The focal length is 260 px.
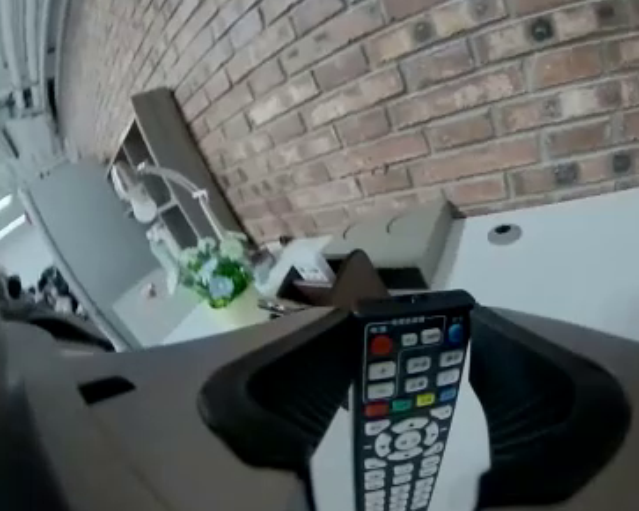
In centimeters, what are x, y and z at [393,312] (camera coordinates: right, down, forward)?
(2.6, 2.1, 9.6)

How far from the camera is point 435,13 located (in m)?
0.26

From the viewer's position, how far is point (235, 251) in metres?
0.48

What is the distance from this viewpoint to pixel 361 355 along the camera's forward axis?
0.10 m

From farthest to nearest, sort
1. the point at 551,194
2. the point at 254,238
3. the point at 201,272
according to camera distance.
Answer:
the point at 254,238, the point at 201,272, the point at 551,194

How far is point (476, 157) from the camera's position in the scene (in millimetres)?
373

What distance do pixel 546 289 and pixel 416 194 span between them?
306 mm

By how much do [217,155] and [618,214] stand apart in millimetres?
986

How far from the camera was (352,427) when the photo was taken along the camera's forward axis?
4.75 inches

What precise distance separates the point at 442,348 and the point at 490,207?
43.0 centimetres

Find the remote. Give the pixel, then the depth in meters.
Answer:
[409, 422], 0.116 meters

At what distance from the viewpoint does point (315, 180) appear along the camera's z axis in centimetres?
62.7

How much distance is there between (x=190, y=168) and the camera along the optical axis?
0.83 meters

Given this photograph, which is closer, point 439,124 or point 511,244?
point 511,244

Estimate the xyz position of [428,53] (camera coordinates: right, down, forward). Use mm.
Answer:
(152, -308, 306)

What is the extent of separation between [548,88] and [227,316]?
25.72 inches

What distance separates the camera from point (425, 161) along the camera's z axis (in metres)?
0.43

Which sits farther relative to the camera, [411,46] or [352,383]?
[411,46]
